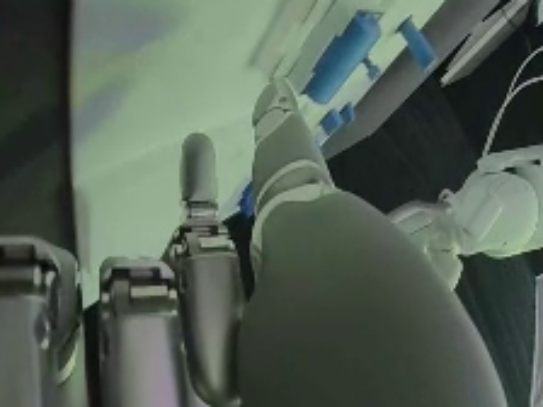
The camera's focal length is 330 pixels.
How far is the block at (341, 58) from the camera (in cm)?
20.2
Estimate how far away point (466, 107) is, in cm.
223.8
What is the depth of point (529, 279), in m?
2.23
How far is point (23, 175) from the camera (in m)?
0.13
